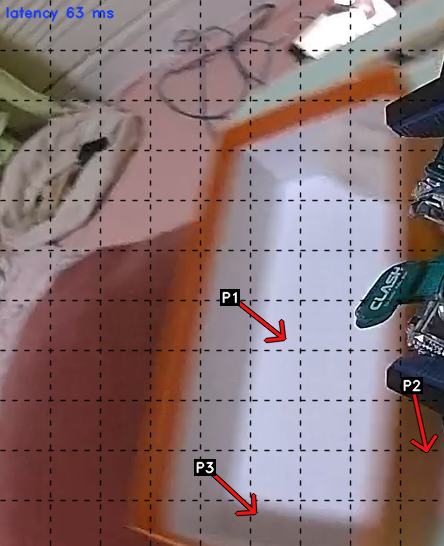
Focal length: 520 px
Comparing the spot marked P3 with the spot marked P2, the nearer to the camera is the spot marked P2.
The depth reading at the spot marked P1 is 31.7 cm.
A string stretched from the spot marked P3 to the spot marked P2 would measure 11.8 cm.
